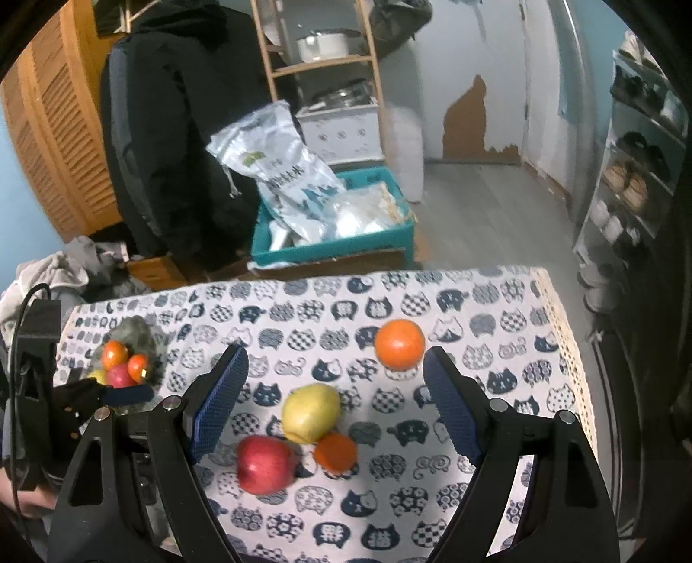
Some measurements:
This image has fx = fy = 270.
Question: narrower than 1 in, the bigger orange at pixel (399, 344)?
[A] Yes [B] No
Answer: B

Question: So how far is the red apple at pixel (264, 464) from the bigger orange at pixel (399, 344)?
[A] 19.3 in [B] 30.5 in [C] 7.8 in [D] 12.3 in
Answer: C

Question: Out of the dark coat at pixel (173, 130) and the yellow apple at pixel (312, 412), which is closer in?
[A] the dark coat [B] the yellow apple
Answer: B

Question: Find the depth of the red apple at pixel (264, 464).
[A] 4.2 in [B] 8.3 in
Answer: B

